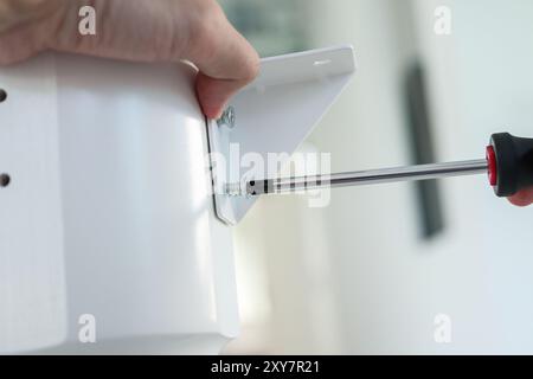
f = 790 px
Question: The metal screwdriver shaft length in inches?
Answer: 3.8

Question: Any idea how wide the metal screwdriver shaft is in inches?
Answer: 0.2

